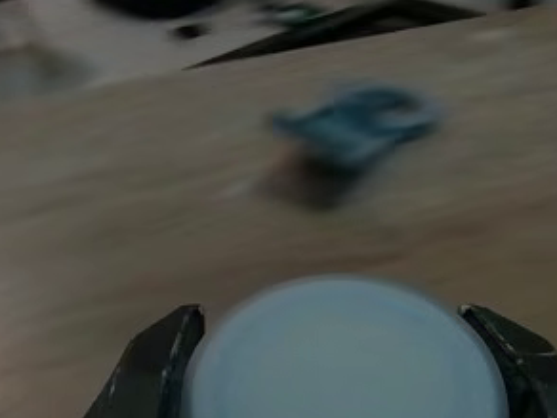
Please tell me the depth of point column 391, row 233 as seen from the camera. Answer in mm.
383 millimetres
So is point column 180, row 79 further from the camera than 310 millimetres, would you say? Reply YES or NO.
YES
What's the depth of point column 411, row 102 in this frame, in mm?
510 millimetres
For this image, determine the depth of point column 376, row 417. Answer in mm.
80 millimetres
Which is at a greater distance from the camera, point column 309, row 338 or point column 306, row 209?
Point column 306, row 209
